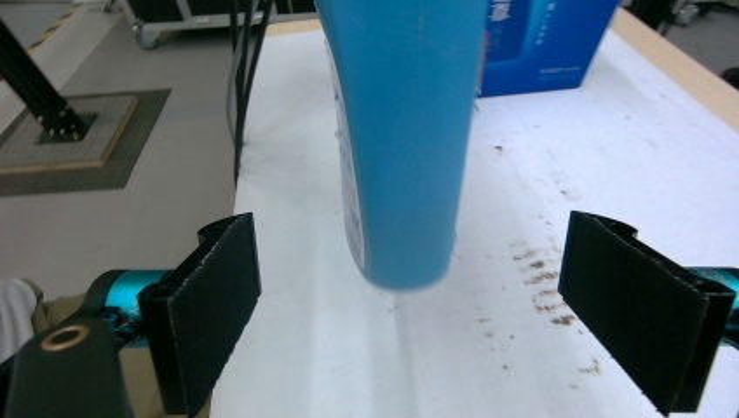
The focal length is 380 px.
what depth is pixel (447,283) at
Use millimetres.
Close to 283 millimetres.
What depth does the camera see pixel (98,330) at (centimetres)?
Pixel (98,330) sits about 5.9 centimetres away.
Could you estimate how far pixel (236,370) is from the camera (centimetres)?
24.7 centimetres, roughly.
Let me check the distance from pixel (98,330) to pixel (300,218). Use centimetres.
They're about 27.1 centimetres apart.
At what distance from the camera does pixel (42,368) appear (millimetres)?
Maybe 51 millimetres.
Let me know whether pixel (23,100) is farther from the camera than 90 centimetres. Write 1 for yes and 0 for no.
1
